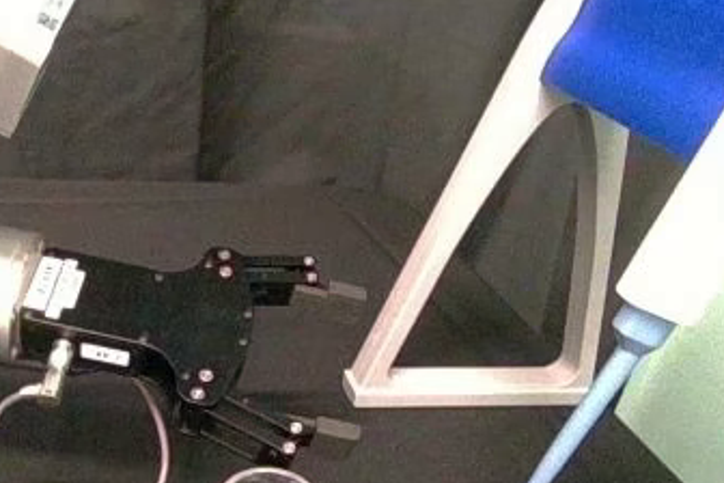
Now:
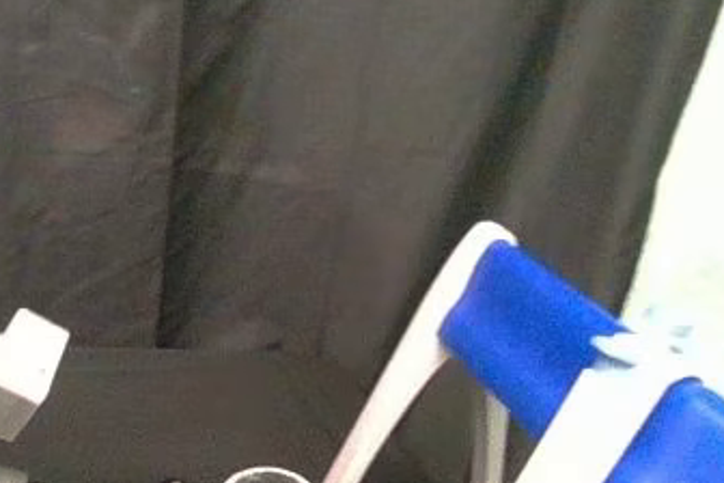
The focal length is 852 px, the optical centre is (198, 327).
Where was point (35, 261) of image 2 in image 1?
[55, 81]
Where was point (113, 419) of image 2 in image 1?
[150, 247]
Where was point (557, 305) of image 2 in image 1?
out of view
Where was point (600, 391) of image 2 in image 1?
out of view
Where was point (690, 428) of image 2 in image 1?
out of view
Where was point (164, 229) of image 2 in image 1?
[202, 39]
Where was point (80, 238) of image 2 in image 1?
[108, 50]
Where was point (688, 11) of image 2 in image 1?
out of view
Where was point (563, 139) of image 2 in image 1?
out of view
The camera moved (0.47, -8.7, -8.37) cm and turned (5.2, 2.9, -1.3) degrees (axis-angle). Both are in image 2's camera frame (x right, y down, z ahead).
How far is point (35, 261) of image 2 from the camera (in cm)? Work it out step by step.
In image 1: (55, 81)
Lens distortion: small
Corrected for the turn = (55, 81) rotated by (-5.2, -2.9, 1.3) degrees = (19, 157)
Parallax in y = 157 - 261 = -104 px
Pixels from centre = 157 - 327 = -170 px
Depth = (focal length * move down - pixels from centre * move ahead) / parallax = (852 * (-8.7) - (-170) * (-8.37)) / (-104) = (-7412.4 - 1422.9) / (-104) = -8835.3 / (-104) = 85.0 cm
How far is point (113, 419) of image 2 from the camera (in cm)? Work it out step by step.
In image 1: (150, 247)
Lens distortion: small
Corrected for the turn = (150, 247) rotated by (-5.2, -2.9, 1.3) degrees = (108, 323)
Parallax in y = 323 - 419 = -96 px
Pixels from centre = 323 - 327 = -4 px
Depth = (focal length * move down - pixels from centre * move ahead) / parallax = (852 * (-8.7) - (-4) * (-8.37)) / (-96) = (-7412.4 - 33.48) / (-96) = -7445.88 / (-96) = 77.6 cm
